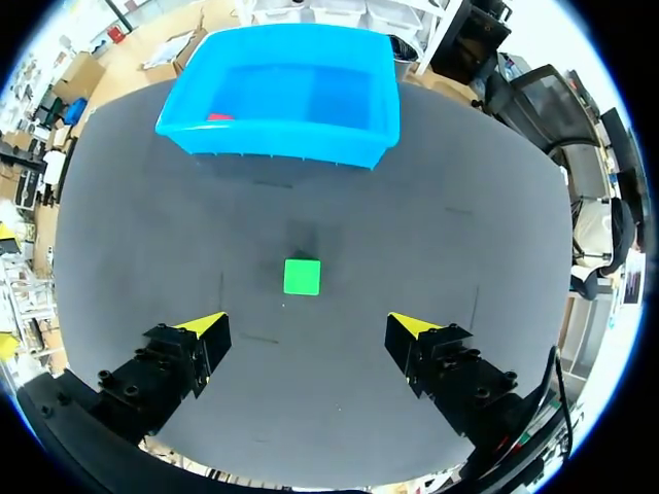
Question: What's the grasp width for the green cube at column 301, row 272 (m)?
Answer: Looks like 0.029 m.

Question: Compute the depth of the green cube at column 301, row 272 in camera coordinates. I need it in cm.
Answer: 17.8 cm from the camera.

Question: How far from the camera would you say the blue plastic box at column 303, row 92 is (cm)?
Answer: Approximately 21.9 cm.

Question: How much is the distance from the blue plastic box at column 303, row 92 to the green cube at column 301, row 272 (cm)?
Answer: The distance is about 21.0 cm.

